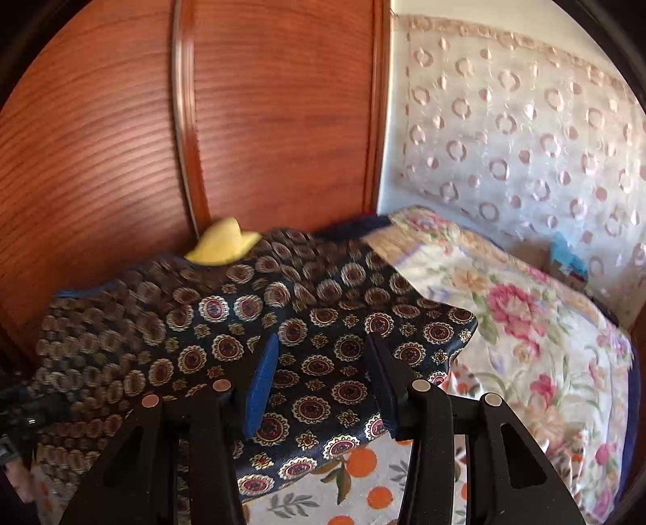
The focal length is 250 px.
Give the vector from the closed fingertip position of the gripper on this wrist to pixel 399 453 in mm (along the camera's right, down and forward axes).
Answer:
(58, 106, 26)

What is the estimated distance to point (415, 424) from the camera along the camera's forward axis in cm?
6.0

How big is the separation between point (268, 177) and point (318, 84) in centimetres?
34.0

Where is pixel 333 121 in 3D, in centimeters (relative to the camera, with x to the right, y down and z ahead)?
(3.0, -51.1, 73.3)

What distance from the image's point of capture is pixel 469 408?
6.2 cm

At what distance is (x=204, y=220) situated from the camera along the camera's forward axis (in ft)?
1.939

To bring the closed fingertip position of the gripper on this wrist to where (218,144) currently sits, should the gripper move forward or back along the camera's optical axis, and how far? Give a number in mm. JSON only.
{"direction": "forward", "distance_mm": 383}

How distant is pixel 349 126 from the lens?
2.605ft

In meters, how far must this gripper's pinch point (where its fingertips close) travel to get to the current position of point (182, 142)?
0.555

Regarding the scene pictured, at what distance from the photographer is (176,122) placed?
1.334 ft

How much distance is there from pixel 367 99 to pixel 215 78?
0.595 metres

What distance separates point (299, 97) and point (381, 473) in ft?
2.654

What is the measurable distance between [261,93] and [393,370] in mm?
683

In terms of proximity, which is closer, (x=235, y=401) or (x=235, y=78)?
(x=235, y=401)

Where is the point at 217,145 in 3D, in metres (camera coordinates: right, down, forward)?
(-0.261, -0.311, 0.512)

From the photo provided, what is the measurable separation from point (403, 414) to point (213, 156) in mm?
635

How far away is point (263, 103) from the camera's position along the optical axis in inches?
20.86

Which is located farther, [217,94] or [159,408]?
[217,94]

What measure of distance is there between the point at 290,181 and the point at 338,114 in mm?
299

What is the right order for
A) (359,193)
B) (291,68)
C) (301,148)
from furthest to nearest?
(359,193) → (301,148) → (291,68)

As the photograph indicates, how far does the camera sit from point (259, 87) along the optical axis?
1.627 feet

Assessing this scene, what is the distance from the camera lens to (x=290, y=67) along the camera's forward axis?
511 mm

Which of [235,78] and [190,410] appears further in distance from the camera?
[235,78]

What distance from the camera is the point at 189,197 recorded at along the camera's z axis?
53.2 centimetres

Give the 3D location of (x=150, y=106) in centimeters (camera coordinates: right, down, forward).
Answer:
(-37.6, -36.0, 34.8)

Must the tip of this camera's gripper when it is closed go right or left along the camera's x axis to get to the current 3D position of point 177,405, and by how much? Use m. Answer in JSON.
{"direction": "left", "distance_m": 0.047}

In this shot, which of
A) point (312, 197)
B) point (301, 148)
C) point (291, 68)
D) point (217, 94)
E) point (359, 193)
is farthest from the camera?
point (359, 193)
